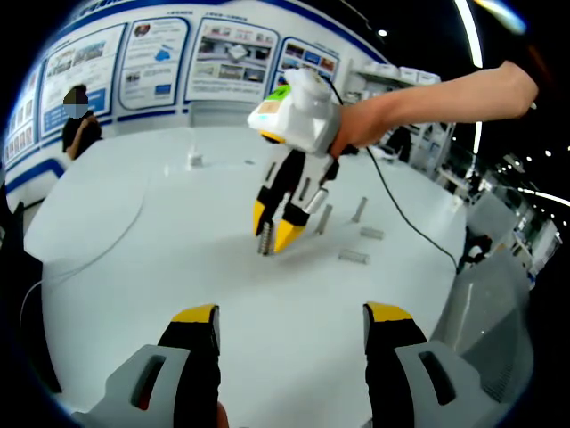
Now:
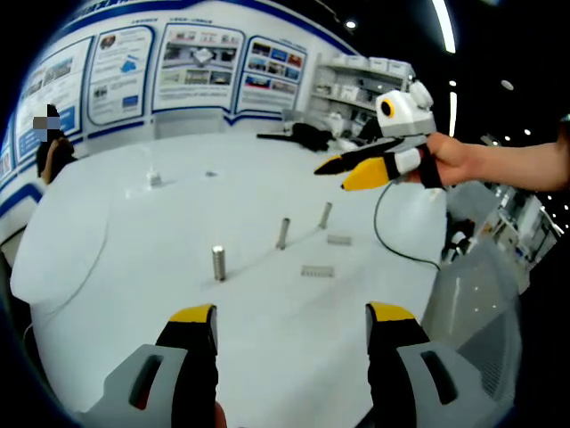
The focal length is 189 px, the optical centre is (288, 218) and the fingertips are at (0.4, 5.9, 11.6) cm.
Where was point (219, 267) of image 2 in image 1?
[266, 240]
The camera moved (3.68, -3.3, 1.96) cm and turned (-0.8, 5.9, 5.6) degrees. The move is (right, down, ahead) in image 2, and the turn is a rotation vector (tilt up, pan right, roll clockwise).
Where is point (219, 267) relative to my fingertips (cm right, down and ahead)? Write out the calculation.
Same point in image 1: (266, 240)
Lens distortion: too large to triangulate
Depth by eye ≈ 22.4 cm
Right of the camera ≈ -8.8 cm
Down from the camera ≈ 6.3 cm
Offset = (right, down, depth) − fingertips = (-8.8, 6.3, 22.4) − (0.4, 5.9, 11.6) = (-9.2, 0.4, 10.8) cm
Would closing now pinch that exact spot? no
